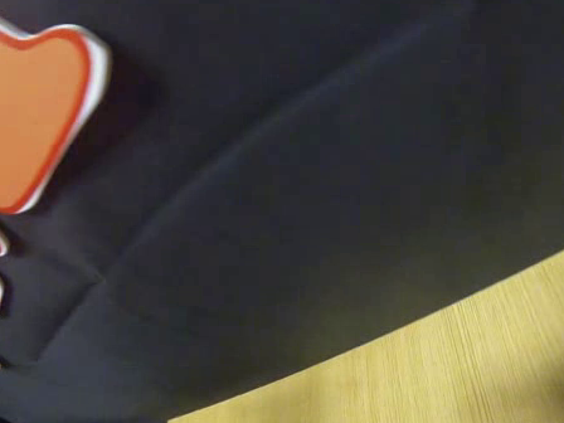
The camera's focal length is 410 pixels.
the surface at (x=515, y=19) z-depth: 16.3 centimeters
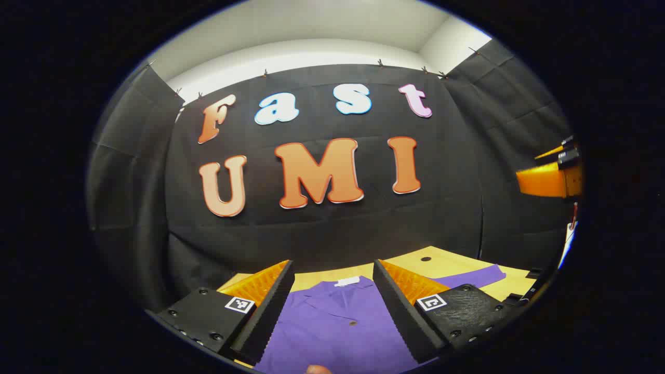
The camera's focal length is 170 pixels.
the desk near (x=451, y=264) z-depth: 52.6 centimeters
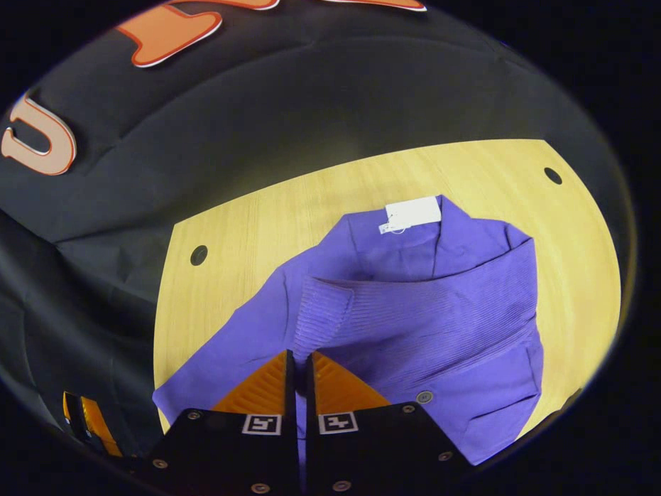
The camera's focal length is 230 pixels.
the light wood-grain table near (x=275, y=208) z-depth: 46.3 centimeters
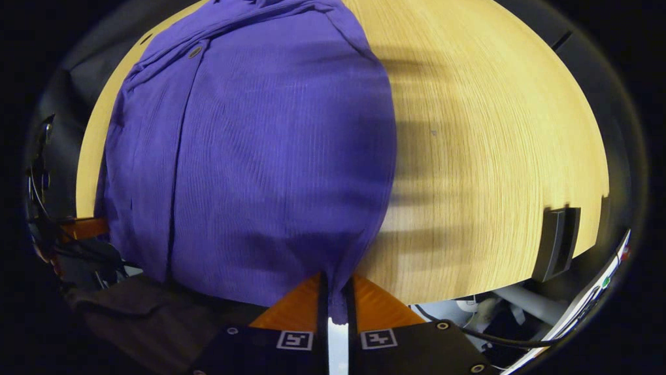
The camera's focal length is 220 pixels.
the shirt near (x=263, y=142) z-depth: 13.9 centimeters
